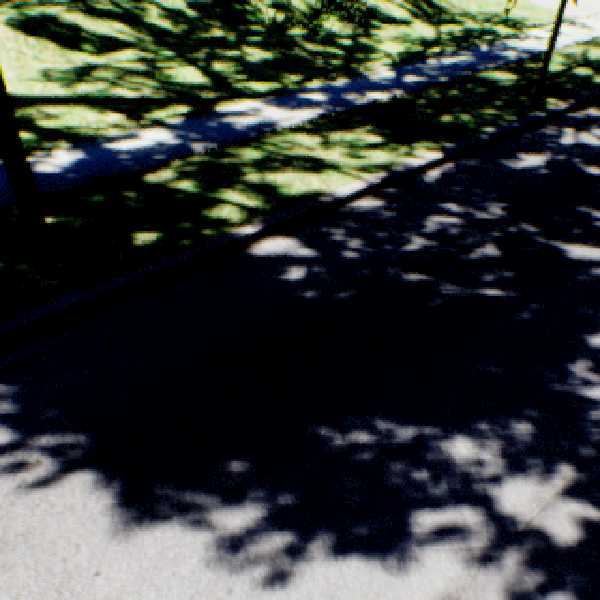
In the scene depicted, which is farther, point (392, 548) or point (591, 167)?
point (591, 167)

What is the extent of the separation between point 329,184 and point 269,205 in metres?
1.01

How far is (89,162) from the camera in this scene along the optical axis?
8.57 meters

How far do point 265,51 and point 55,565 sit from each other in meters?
11.5

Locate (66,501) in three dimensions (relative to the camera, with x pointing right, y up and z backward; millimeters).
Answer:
(-1658, -1457, -4224)

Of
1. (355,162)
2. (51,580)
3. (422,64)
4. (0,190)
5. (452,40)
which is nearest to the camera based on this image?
(51,580)

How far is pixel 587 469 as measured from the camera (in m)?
4.53

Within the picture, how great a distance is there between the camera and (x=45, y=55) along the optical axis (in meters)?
11.8

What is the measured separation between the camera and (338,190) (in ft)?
27.0

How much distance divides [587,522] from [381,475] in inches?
62.2

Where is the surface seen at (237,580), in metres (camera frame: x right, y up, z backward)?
(-0.41, -1.84, -3.71)

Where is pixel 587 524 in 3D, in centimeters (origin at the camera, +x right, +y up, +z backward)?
(215, -166, -409)

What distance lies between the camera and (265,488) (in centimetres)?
434

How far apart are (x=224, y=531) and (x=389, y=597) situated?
123cm

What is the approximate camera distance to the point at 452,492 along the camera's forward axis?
4.33 meters

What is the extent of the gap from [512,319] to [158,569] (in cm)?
428

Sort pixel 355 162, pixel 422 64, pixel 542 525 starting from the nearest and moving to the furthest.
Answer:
pixel 542 525 < pixel 355 162 < pixel 422 64

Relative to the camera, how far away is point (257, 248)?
719cm

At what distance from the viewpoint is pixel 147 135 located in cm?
937

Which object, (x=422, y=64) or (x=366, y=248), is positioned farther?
(x=422, y=64)

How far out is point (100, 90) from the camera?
35.7 ft

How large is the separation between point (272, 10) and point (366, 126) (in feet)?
20.5

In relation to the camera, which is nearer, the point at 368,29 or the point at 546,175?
the point at 546,175
